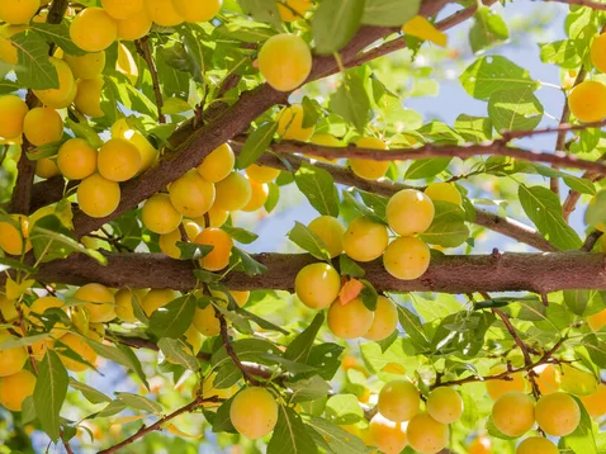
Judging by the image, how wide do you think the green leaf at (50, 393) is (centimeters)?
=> About 1.8cm
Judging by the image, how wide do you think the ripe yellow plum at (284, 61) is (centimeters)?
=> About 2.7cm
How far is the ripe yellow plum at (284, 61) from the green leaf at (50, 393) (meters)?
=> About 0.236m
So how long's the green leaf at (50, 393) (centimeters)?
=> About 4.9cm
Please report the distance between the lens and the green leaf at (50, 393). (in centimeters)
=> About 69.9cm
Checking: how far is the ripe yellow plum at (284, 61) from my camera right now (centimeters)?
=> About 60.5cm
